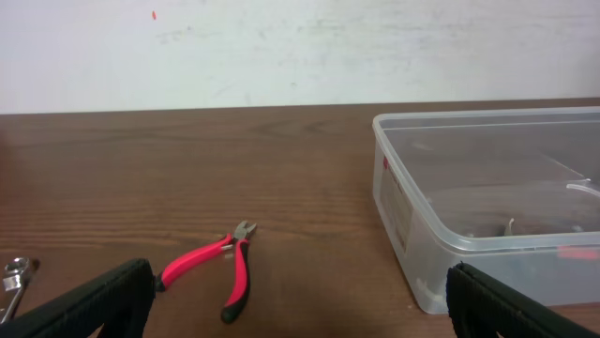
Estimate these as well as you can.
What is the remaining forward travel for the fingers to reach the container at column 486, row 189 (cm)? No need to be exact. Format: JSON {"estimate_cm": 25}
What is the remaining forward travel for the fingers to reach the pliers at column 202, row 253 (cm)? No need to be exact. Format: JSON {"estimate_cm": 15}
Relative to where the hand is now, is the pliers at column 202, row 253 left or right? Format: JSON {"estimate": "left"}
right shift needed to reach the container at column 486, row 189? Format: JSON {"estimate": true}
